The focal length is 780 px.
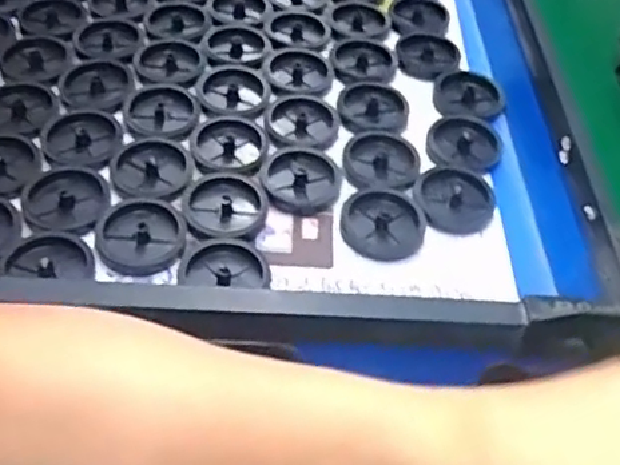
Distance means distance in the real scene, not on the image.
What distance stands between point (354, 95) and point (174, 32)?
14.9 cm

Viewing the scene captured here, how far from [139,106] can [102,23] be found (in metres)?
0.10

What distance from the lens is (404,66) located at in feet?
1.98

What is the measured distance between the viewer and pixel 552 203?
0.48m

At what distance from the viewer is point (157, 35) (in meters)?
0.59

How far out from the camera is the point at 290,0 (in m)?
0.64

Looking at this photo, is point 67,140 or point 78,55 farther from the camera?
point 78,55

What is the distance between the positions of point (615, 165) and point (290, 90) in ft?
0.97

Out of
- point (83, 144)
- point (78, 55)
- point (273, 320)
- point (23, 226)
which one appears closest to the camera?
point (273, 320)

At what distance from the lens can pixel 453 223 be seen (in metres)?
0.51

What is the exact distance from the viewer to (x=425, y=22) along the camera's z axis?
641 mm

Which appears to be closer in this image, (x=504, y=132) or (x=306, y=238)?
(x=306, y=238)

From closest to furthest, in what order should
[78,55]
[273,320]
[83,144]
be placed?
[273,320], [83,144], [78,55]

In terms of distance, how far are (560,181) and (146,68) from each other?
296mm

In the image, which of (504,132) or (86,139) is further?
(504,132)

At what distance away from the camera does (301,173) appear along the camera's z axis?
0.51m

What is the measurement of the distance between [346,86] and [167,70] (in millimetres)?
133

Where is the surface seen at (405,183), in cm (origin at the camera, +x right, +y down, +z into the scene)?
(6.3, -3.3, 51.8)

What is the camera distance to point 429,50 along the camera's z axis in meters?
0.62

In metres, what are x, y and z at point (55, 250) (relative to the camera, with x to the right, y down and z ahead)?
(-0.148, 0.010, 0.452)

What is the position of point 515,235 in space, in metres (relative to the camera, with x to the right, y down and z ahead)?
(0.130, 0.001, 0.501)

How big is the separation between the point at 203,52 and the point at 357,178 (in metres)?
0.16

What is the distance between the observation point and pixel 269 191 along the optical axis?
50.3 centimetres
